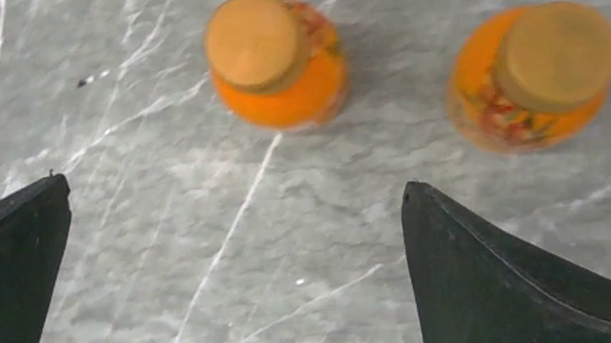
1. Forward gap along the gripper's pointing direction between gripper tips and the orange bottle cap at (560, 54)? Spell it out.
eight centimetres
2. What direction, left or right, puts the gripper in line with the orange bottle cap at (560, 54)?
right
